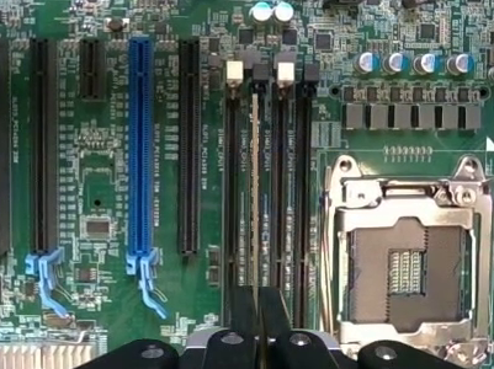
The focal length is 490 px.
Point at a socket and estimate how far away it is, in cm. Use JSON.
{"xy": [405, 262], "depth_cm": 21.3}
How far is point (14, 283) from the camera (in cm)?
20.9
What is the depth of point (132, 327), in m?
0.211
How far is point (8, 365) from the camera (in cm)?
20.3
